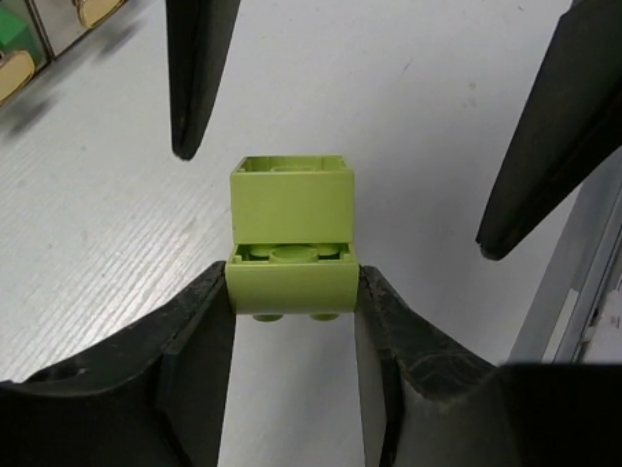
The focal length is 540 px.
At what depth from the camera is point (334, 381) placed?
0.312 metres

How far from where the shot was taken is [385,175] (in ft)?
1.198

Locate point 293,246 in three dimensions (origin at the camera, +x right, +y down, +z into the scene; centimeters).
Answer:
(-0.5, 0.3, 14.5)

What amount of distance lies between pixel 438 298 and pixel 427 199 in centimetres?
6.8

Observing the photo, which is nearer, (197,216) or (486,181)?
(197,216)

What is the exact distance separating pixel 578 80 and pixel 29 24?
0.305m

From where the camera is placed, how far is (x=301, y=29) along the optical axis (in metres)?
0.394

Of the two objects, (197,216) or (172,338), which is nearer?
(172,338)

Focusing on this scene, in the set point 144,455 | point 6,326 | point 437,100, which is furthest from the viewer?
point 437,100

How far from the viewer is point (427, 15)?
422 millimetres

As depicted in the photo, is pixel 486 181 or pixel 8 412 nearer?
pixel 8 412

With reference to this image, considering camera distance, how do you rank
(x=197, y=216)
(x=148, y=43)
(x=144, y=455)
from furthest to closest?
1. (x=148, y=43)
2. (x=197, y=216)
3. (x=144, y=455)

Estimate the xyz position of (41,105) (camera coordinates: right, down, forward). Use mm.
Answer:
(-170, -81, 337)

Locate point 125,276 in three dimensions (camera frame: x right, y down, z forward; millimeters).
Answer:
(-106, 25, 311)

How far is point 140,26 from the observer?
370mm

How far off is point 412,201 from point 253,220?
236mm

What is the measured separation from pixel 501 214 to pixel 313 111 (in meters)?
0.251

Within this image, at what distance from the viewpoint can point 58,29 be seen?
1.087ft

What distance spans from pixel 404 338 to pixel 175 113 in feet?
0.250

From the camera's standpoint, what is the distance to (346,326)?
324 millimetres

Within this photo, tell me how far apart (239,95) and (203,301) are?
276 mm

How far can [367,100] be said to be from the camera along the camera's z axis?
383mm

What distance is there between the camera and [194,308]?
0.109 metres
